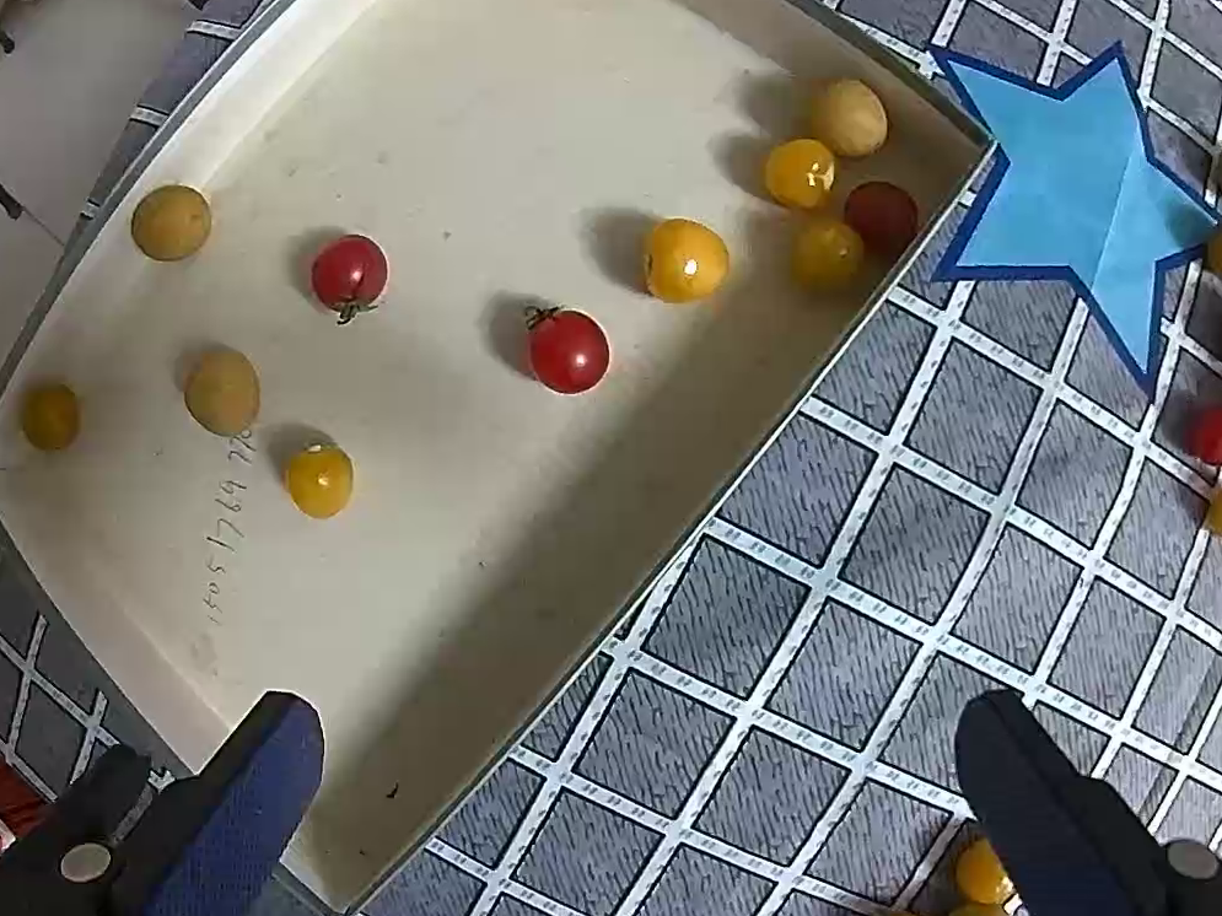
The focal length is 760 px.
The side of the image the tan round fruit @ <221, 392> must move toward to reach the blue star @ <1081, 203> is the right.
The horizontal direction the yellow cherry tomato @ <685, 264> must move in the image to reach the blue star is right.
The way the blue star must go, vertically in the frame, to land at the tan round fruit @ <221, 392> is down.
